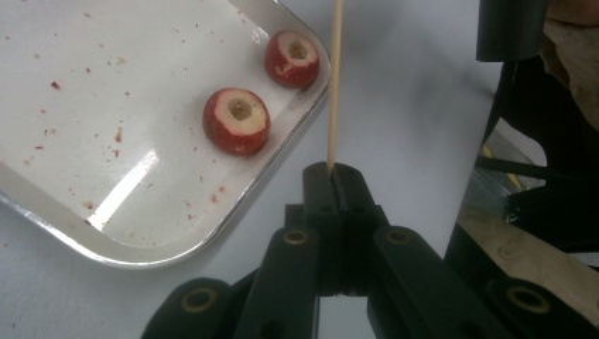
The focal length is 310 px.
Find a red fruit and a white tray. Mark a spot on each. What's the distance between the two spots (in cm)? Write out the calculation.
Red fruit: at (236, 120), depth ≈ 13.1 cm
White tray: at (117, 177), depth ≈ 11.9 cm
Gap in the image plane ≈ 5.0 cm
Depth gap = 13.1 - 11.9 = 1.2 cm
Distance = sqrt(gap in the image plane^2 + depth gap^2) = sqrt(5.0^2 + 1.2^2) = 5.1 cm
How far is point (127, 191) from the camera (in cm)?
11.9
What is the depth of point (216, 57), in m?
0.159
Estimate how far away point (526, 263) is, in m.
0.303
